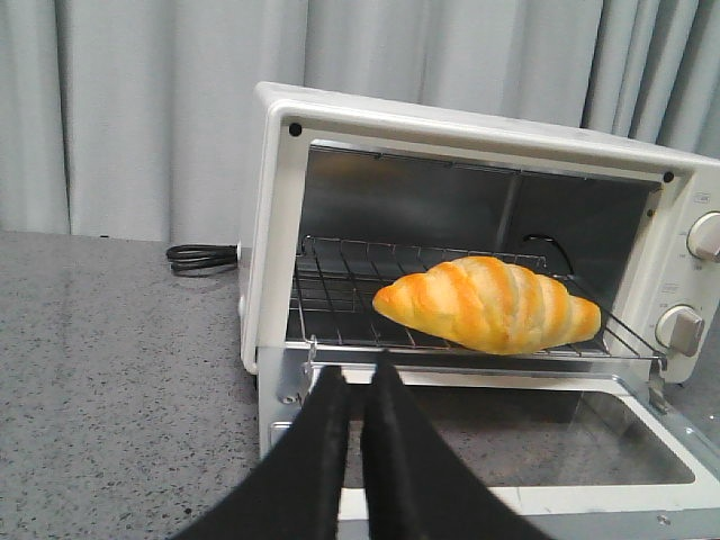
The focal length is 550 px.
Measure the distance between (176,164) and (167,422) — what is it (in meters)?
0.375

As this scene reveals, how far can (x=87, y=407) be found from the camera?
35.6 cm

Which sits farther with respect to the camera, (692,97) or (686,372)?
(692,97)

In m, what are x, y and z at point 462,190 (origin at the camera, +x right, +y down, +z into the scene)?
(0.107, -0.057, 0.581)

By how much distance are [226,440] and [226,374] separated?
7.6cm

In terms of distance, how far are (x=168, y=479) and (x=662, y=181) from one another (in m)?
0.371

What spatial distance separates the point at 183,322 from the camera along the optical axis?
48.2 centimetres

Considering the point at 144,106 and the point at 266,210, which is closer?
the point at 266,210

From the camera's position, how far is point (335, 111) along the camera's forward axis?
1.055 ft

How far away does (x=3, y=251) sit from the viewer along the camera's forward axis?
1.861 ft

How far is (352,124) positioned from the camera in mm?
328

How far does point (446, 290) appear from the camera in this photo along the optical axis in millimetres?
342

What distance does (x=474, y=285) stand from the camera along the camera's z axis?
0.339 m

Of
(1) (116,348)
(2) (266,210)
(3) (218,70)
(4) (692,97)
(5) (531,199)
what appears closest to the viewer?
(2) (266,210)

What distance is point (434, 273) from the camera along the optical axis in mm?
357

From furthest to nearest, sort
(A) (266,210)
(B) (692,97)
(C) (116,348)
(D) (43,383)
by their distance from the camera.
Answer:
(B) (692,97) > (C) (116,348) > (D) (43,383) > (A) (266,210)

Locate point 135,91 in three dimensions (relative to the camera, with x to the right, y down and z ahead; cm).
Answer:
(-24.4, -16.6, 60.2)

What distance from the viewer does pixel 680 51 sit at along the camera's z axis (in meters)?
0.779

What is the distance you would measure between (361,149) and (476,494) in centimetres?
29.0

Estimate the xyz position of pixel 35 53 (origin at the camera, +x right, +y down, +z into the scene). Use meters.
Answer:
(-0.331, -0.195, 0.565)

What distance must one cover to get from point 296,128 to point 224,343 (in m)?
0.214

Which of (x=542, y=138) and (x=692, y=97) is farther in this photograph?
(x=692, y=97)

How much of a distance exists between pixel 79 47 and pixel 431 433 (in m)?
0.623
